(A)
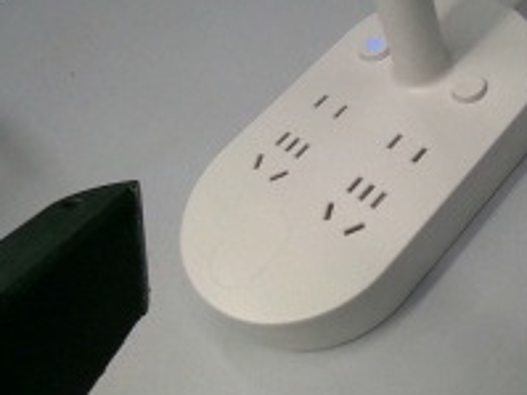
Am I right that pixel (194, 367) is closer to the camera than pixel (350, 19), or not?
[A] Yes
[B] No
A
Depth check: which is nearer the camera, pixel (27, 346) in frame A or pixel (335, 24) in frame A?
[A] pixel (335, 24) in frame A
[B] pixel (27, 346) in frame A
B
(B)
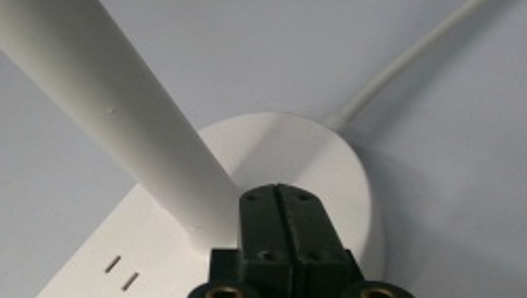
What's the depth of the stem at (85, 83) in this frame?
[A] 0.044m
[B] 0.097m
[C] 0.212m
B
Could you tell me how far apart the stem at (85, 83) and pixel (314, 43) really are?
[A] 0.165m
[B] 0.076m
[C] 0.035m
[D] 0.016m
A
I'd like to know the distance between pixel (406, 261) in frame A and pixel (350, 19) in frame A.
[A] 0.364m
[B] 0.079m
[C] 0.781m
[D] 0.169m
D
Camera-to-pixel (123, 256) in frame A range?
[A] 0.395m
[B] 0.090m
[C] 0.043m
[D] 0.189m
B
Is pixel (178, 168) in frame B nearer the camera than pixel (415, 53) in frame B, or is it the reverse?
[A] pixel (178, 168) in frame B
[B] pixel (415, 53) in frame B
A
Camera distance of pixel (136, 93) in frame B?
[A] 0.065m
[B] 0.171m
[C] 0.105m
C
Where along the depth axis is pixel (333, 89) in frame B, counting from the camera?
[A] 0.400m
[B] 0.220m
B
